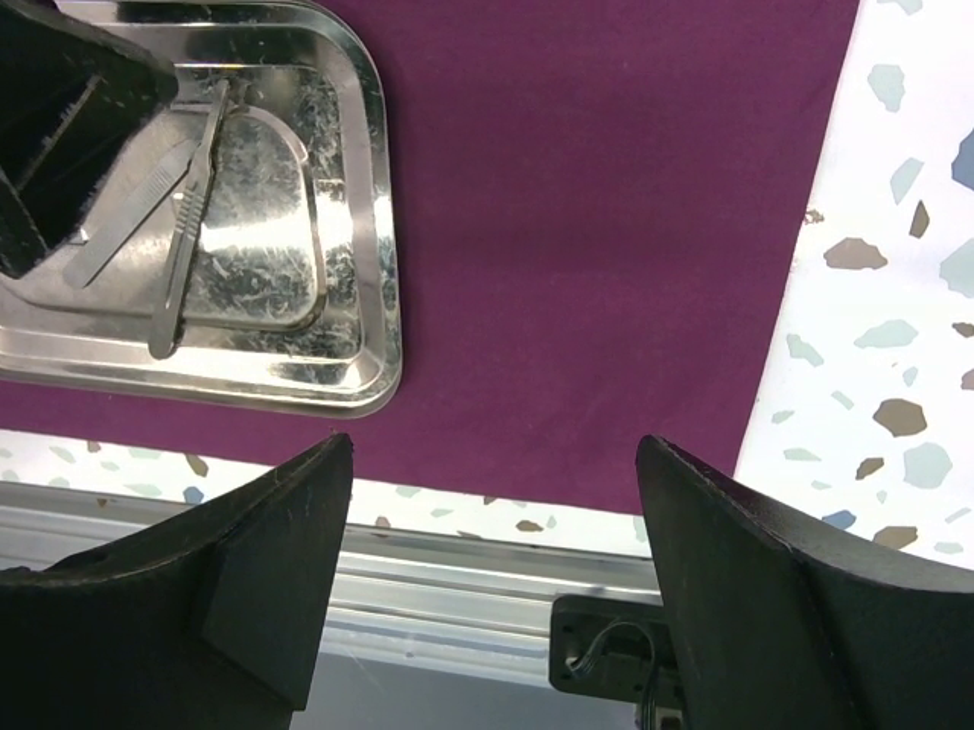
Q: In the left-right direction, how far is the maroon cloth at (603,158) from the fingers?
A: Looks like 0.037 m right.
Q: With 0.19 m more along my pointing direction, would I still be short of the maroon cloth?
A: no
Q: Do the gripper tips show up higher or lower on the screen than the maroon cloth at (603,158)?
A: The gripper tips are lower in the camera image.
